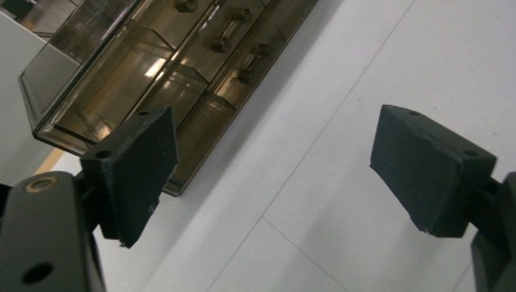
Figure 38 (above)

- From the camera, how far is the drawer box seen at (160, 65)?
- 16.1 centimetres
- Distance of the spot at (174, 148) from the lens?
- 10.1 centimetres
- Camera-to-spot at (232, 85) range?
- 20.1 centimetres
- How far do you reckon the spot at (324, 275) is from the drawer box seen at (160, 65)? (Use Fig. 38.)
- 14.7 centimetres
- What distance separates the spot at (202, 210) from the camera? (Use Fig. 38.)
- 19.0 centimetres
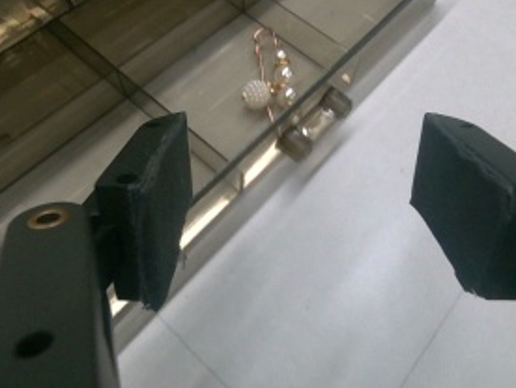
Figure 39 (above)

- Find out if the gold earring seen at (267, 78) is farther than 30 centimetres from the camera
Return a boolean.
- False
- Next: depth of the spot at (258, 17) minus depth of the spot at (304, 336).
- 6.1 centimetres
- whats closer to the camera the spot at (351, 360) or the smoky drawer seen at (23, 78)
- The spot at (351, 360)
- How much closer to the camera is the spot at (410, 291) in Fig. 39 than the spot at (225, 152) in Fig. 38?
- 6.4 centimetres
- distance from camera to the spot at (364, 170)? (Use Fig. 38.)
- 14.6 centimetres
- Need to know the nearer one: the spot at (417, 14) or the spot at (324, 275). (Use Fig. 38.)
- The spot at (324, 275)
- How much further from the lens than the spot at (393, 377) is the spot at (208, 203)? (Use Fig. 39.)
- 2.4 centimetres
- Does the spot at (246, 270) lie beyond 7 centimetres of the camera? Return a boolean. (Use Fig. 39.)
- True
